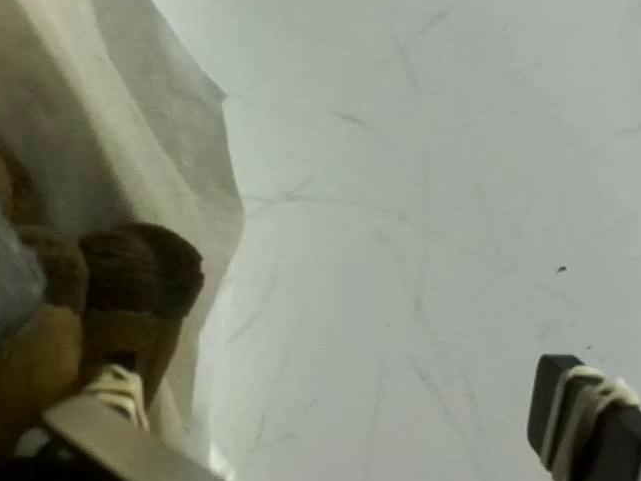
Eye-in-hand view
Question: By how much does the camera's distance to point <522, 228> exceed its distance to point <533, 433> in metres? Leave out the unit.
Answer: 0.037

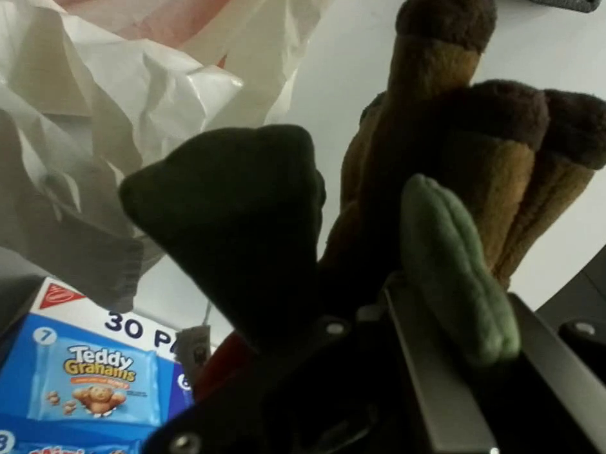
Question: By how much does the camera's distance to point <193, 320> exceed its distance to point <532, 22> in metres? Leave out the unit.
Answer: 0.146

